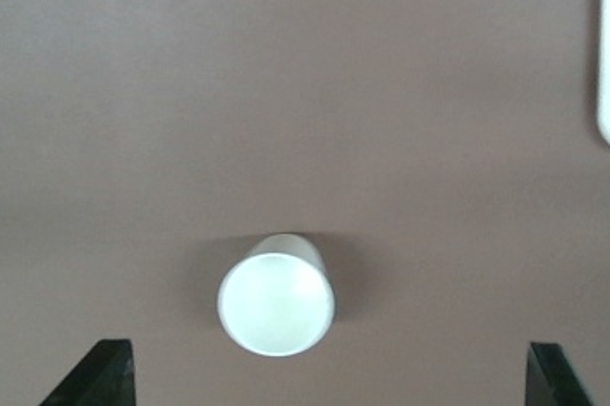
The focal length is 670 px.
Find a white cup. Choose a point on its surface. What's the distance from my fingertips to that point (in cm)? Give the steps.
Where the fingertips would meet: at (329, 378), depth ≈ 16.4 cm
White cup: at (275, 300), depth ≈ 47.0 cm
Forward = object depth - fingertip depth = 47.0 - 16.4 = 30.6 cm
Right of the fingertips ≈ -5.7 cm
Down from the fingertips ≈ 6.1 cm
Straight-line distance = √(forward² + right² + down²) = √(30.6² + (-5.7)² + 6.1²) = 31.7 cm
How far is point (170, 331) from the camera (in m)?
0.556
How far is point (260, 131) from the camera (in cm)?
53.6
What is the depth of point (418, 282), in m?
0.558
